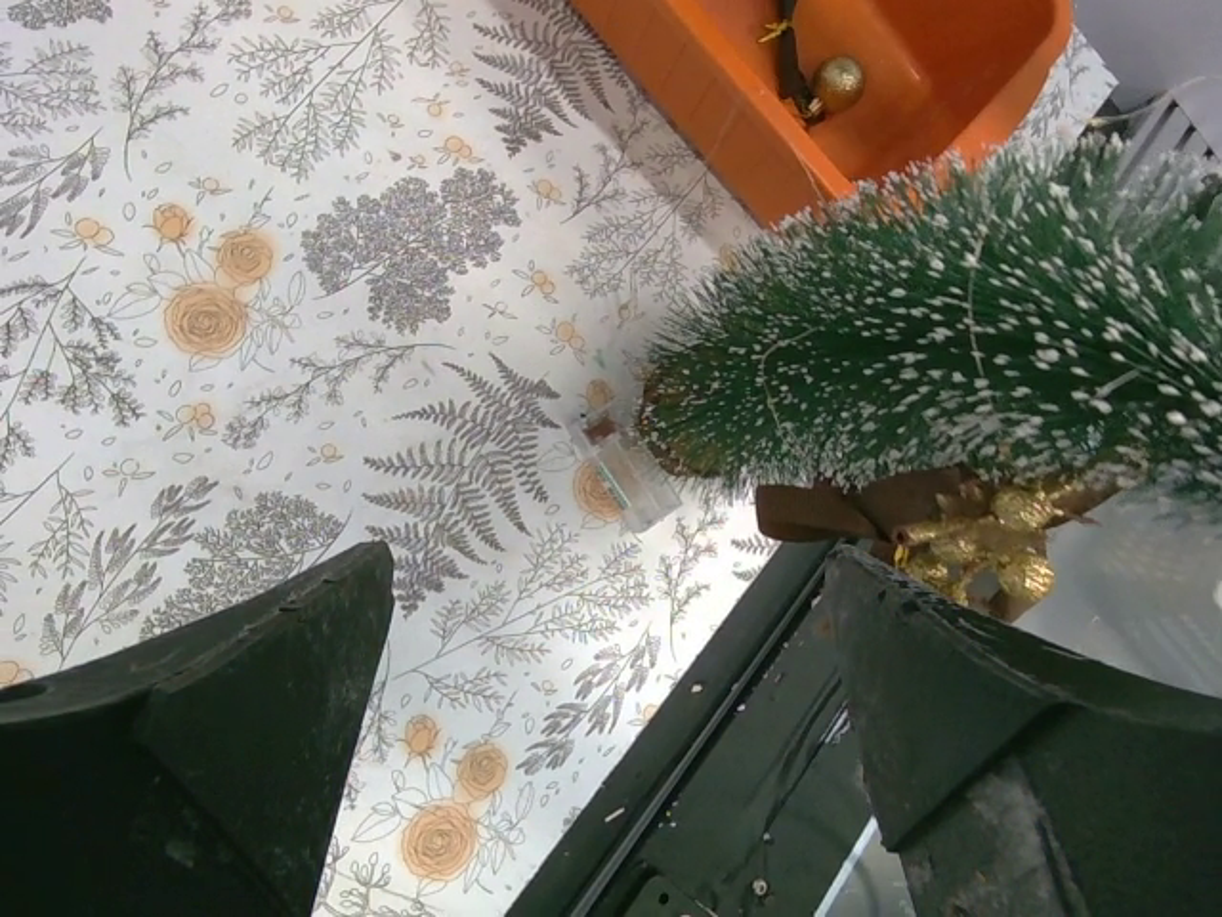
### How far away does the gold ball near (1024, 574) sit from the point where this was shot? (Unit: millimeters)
208 millimeters

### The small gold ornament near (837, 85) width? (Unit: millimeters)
36 millimeters

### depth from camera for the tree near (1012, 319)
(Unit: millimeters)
167 millimeters

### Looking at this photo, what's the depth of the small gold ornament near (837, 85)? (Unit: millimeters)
520 millimeters

